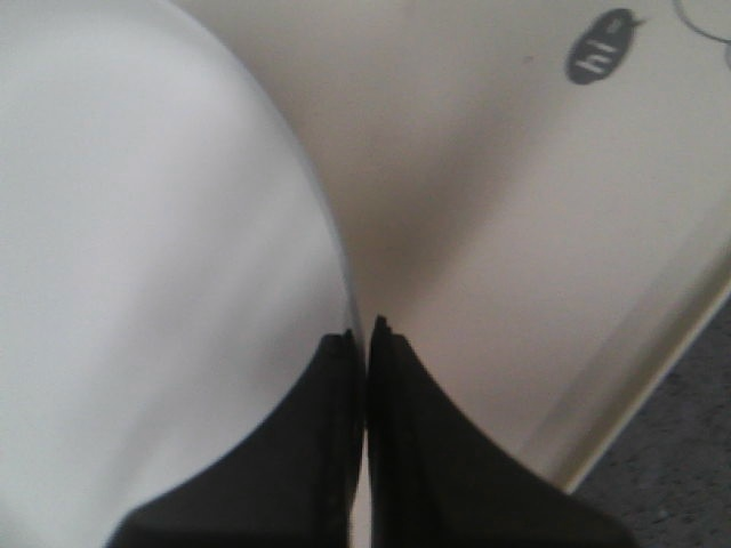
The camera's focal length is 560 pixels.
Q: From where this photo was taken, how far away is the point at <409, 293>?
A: About 21.0 cm.
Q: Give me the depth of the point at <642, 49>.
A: About 20.3 cm.
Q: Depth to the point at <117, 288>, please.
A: About 17.0 cm.
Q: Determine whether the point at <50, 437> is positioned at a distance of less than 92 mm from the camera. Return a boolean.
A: False
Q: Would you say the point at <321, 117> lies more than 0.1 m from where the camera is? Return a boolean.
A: True
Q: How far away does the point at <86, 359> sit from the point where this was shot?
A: About 17.3 cm.
